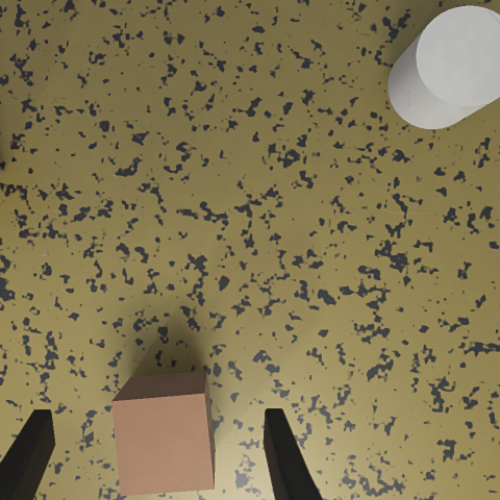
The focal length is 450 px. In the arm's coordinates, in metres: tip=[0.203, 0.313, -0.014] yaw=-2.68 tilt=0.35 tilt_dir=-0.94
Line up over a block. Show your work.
Block: pixel (165, 434)
Spot straight below the gripper: (182, 363)
Error right in the picture ≈ -0.003 m
Error up in the picture ≈ -0.020 m
Picture right, in the arm's axes = (cos(yaw), sin(yaw)) = (cos(-2.68), sin(-2.68)) = (-0.895, -0.445)
Picture up, in the arm's axes = (-sin(yaw), cos(yaw)) = (0.445, -0.895)
Move = error right × picture right + error up × picture up = -0.003 × (-0.895, -0.445) + (-0.020) × (0.445, -0.895) = (-0.006, 0.019) m
Target = tip + move = (0.203, 0.313) + (-0.006, 0.019) = (0.197, 0.332) m
Distance to move = √((-0.006)² + 0.019²) = 0.01992 m
Lined up already (within 0.02 m)? 0.01992 < 0.02, so yes
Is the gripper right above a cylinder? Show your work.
Cylinder: pixel (454, 68)
Spot straight below the gripper: (182, 363)
Error right in the picture ≈ 0.114 m
Error up in the picture ≈ 0.125 m
Picture right, in the arm's axes = (cos(yaw), sin(yaw)) = (cos(-2.68), sin(-2.68)) = (-0.895, -0.445)
Picture up, in the arm's axes = (-sin(yaw), cos(yaw)) = (0.445, -0.895)
Move = error right × picture right + error up × picture up = 0.114 × (-0.895, -0.445) + 0.125 × (0.445, -0.895) = (-0.046, -0.163) m
Target = tip + move = (0.203, 0.313) + (-0.046, -0.163) = (0.157, 0.150) m
Distance to move = √((-0.046)² + (-0.163)²) = 0.169 m
Lined up (within 0.02 m)? 0.169 ≥ 0.02, so no
